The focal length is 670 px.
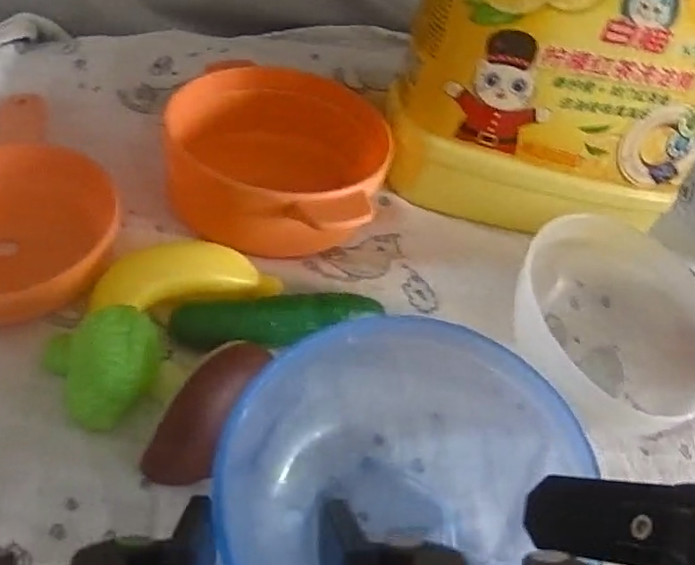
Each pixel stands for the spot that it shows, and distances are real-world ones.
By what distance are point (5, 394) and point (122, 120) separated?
14.9 cm

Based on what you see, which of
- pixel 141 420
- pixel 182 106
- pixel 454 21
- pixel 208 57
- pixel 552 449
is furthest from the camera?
pixel 208 57

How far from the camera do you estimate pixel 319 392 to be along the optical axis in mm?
177

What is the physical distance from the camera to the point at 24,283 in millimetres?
223

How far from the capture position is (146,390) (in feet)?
0.635

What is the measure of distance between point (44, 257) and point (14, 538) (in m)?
0.109

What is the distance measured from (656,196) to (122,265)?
0.241 meters

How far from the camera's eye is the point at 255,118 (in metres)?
0.292

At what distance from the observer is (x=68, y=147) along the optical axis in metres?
0.277

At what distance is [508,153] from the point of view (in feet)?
0.898

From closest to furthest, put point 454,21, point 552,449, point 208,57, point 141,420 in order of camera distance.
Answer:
point 552,449 < point 141,420 < point 454,21 < point 208,57

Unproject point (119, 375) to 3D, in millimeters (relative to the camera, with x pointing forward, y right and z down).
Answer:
(185, -66, 27)

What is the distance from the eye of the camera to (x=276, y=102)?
293 millimetres

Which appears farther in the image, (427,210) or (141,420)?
(427,210)

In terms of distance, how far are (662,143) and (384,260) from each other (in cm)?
13.8

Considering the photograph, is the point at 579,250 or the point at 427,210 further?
the point at 427,210

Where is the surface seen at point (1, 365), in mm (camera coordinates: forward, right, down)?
(202, -117, 26)

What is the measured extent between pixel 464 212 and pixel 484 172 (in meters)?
0.024

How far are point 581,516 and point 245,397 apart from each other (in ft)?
0.273

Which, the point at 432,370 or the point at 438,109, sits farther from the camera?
the point at 438,109

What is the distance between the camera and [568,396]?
0.223 meters

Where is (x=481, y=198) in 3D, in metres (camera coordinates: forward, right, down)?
(0.292, 0.060, -0.038)

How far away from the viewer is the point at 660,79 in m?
0.245
